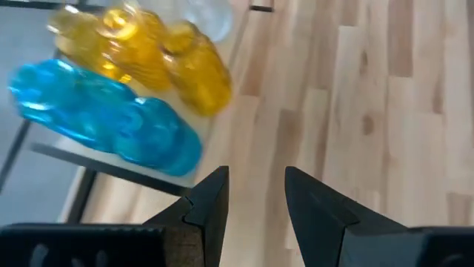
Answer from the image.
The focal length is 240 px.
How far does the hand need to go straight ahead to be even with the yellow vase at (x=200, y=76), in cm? 15.2 centimetres
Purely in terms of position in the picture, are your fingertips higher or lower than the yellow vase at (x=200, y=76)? Lower
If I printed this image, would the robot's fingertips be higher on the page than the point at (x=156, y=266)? Yes
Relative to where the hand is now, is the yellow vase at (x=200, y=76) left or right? Left
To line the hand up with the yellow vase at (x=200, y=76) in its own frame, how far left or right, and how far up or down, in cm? 4.9 centimetres left, 2.8 centimetres up
